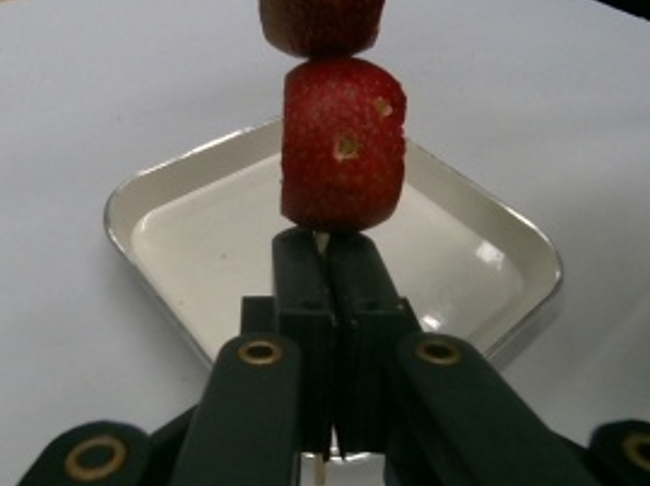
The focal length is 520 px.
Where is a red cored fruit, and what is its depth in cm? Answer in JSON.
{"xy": [345, 104], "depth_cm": 8.5}
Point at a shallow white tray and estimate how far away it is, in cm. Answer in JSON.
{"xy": [196, 220], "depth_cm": 23.7}
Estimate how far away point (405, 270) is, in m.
0.23
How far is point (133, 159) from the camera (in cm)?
26.6
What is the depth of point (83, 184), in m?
0.25
